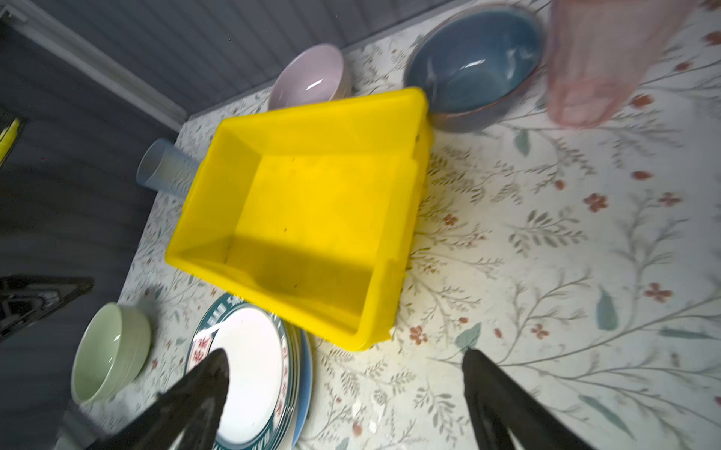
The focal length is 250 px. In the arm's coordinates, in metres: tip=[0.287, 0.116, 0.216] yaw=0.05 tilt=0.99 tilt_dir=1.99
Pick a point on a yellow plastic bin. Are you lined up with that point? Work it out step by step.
Yellow plastic bin: at (294, 230)
Spot straight below the gripper: (440, 348)
Error right in the image ≈ -0.200 m
Error up in the image ≈ 0.159 m
Image right, in the arm's axes = (cos(yaw), sin(yaw)) = (cos(0.05), sin(0.05)) = (0.999, 0.050)
Image up, in the arm's axes = (-sin(yaw), cos(yaw)) = (-0.050, 0.999)
Move = error right × image right + error up × image up = -0.200 × (0.999, 0.050) + 0.159 × (-0.050, 0.999) = (-0.208, 0.149) m
Target = tip + move = (0.287, 0.116) + (-0.208, 0.149) = (0.079, 0.265) m
Distance to move = √((-0.208)² + 0.149²) = 0.256 m
Lined up (within 0.02 m)? 0.256 ≥ 0.02, so no
